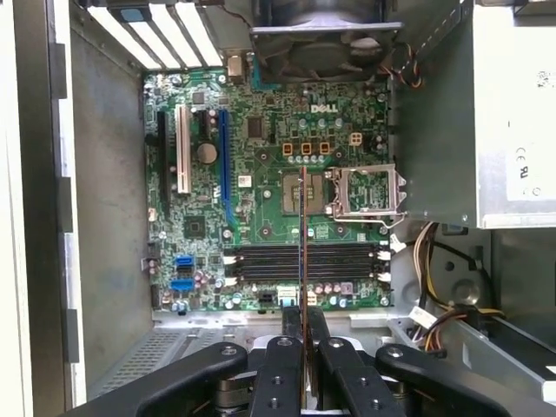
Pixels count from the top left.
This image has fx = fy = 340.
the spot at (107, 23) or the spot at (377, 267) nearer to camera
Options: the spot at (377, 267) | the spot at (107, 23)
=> the spot at (107, 23)
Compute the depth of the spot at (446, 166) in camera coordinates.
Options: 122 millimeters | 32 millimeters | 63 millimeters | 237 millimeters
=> 237 millimeters
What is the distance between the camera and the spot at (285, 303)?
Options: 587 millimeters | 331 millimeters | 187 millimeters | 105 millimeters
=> 331 millimeters
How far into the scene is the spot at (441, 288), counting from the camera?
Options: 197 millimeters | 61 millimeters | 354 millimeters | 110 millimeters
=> 354 millimeters
